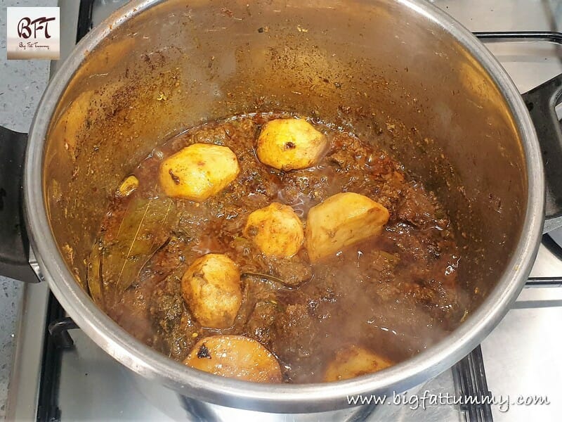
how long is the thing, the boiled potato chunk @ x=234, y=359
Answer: A ruler laid along the boiled potato chunk @ x=234, y=359 would read about 5.0 centimetres.
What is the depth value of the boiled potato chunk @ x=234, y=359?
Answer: The depth of the boiled potato chunk @ x=234, y=359 is 43.3 centimetres.
